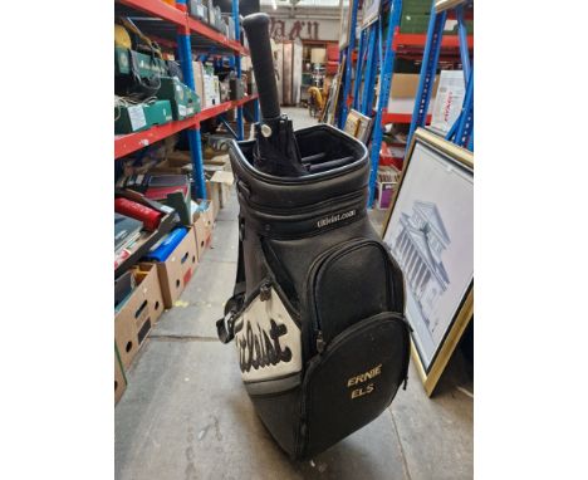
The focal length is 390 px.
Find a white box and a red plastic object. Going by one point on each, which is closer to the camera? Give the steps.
White box: at (447, 101), depth ≈ 198.2 cm
Red plastic object: at (138, 212), depth ≈ 154.9 cm
Compare the depths: 154.9 < 198.2
Closer: red plastic object
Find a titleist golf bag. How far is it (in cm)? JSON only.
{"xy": [312, 278], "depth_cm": 84.5}
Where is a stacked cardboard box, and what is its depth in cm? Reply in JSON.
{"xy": [137, 313], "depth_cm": 136.7}
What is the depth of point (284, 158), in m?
0.880
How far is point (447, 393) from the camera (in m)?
1.281
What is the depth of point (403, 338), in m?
0.943
